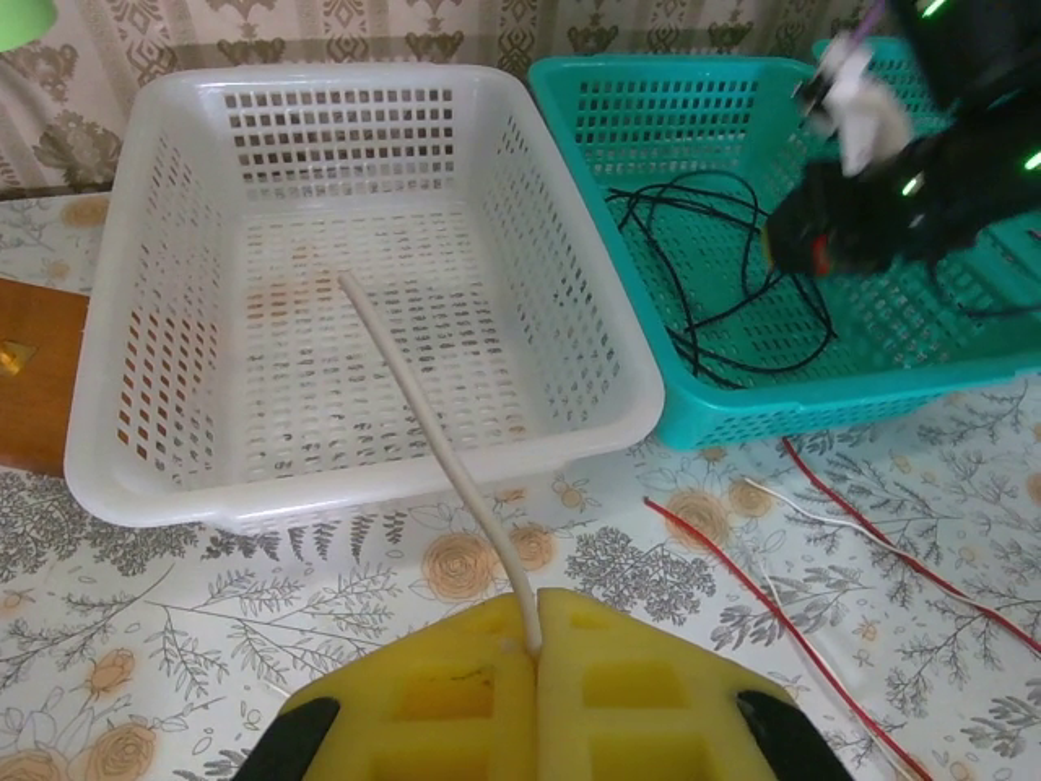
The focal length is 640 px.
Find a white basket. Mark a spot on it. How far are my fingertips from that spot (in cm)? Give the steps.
Where the fingertips would meet: pixel (538, 623), depth ≈ 9.4 cm
White basket: pixel (376, 488), depth ≈ 26.3 cm
Forward = object depth − fingertip depth = 26.3 − 9.4 = 16.9 cm
Right of the fingertips ≈ -6.4 cm
Down from the fingertips ≈ 0.6 cm
Straight-line distance = √(forward² + right² + down²) = √(16.9² + (-6.4)² + 0.6²) = 18.1 cm
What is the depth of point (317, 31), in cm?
48.4
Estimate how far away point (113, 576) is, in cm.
33.0
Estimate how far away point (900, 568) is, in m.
0.383
